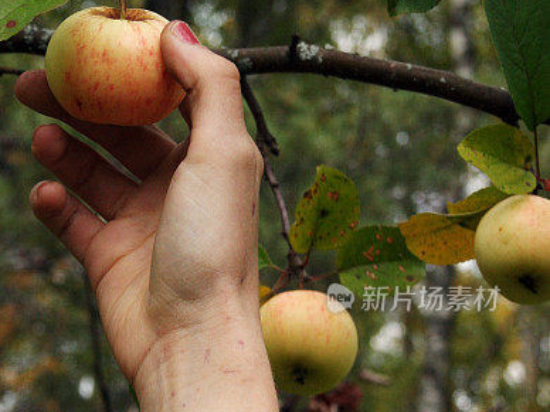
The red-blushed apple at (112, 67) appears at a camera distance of 0.684 m.
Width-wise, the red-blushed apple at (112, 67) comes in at 0.059 m.
